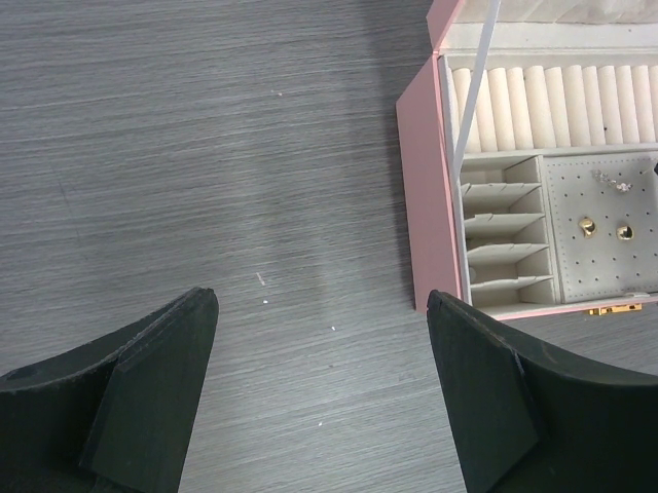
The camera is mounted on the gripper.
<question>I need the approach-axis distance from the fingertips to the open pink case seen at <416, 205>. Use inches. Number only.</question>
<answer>5.3</answer>
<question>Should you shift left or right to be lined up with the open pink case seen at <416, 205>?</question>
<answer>right</answer>
